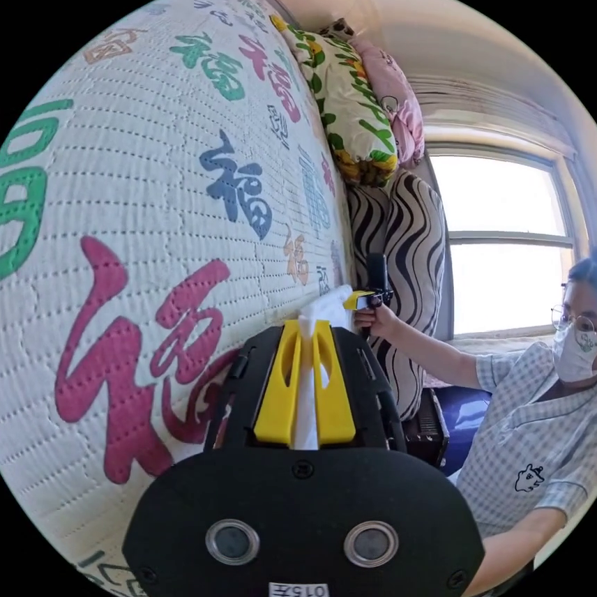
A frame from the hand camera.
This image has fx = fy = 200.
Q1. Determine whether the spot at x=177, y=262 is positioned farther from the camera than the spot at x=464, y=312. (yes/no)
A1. No

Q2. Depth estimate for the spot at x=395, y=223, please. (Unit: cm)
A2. ~62.1cm

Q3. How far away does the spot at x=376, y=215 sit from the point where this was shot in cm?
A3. ~74.2cm

